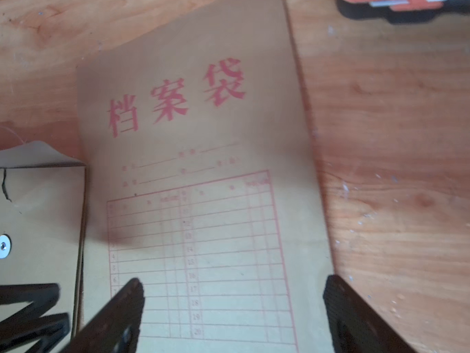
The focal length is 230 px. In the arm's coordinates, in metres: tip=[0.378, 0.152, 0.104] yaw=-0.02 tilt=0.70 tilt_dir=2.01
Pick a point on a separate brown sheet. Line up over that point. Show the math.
Separate brown sheet: pixel (206, 216)
Where the gripper would land: (275, 246)
Offset right in the picture ≈ -0.059 m
Offset up in the picture ≈ 0.018 m
Picture right, in the arm's axes = (cos(yaw), sin(yaw)) = (cos(-0.02), sin(-0.02)) = (1.000, -0.020)
Picture up, in the arm's axes = (-sin(yaw), cos(yaw)) = (0.020, 1.000)
Move = offset right × picture right + offset up × picture up = -0.059 × (1.000, -0.020) + 0.018 × (0.020, 1.000) = (-0.059, 0.019) m
Target = tip + move = (0.378, 0.152) + (-0.059, 0.019) = (0.319, 0.171) m
Distance to move = √((-0.059)² + 0.019²) = 0.062 m
Lined up before the move (within 0.02 m)? 0.062 ≥ 0.02, so no
